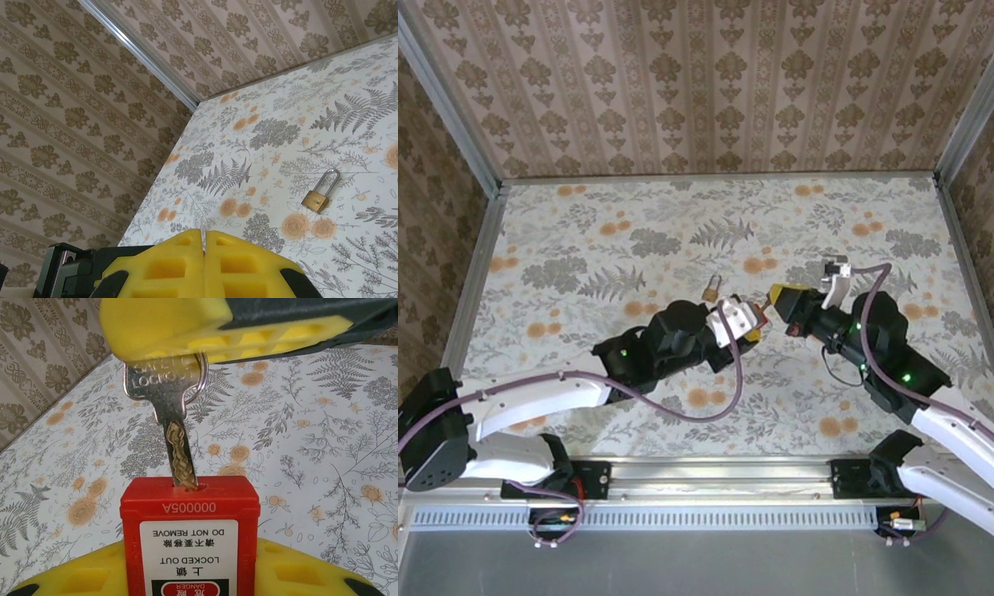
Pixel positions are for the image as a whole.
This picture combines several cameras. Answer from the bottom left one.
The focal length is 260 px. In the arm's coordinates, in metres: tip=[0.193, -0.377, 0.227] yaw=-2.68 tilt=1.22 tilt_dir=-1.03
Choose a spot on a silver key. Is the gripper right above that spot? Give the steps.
Silver key: at (171, 415)
Spot straight below the gripper: (189, 552)
Offset right in the image ≈ 0.005 m (as if seen from straight overhead; perspective puts the point's pixel left of the landing spot)
Offset up in the image ≈ 0.024 m
Image right, in the arm's axes = (cos(yaw), sin(yaw)) = (cos(-2.68), sin(-2.68)) = (-0.895, -0.445)
Image up, in the arm's axes = (-sin(yaw), cos(yaw)) = (0.445, -0.895)
Move = offset right × image right + offset up × image up = 0.005 × (-0.895, -0.445) + 0.024 × (0.445, -0.895) = (0.006, -0.024) m
New position = tip + move = (0.193, -0.377) + (0.006, -0.024) = (0.199, -0.401) m
Length of the move = √(0.006² + (-0.024)²) = 0.025 m
Lined up (within 0.02 m)? 0.025 ≥ 0.02, so no
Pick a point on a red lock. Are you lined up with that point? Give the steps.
Red lock: at (189, 496)
Spot straight below the gripper: (189, 552)
Offset right in the image ≈ 0.007 m
Offset up in the image ≈ 0.003 m
Image right, in the arm's axes = (cos(yaw), sin(yaw)) = (cos(-2.68), sin(-2.68)) = (-0.895, -0.445)
Image up, in the arm's axes = (-sin(yaw), cos(yaw)) = (0.445, -0.895)
Move = offset right × image right + offset up × image up = 0.007 × (-0.895, -0.445) + 0.003 × (0.445, -0.895) = (-0.005, -0.006) m
New position = tip + move = (0.193, -0.377) + (-0.005, -0.006) = (0.188, -0.383) m
Length of the move = √((-0.005)² + (-0.006)²) = 0.008 m
Lined up (within 0.02 m)? 0.008 < 0.02, so yes
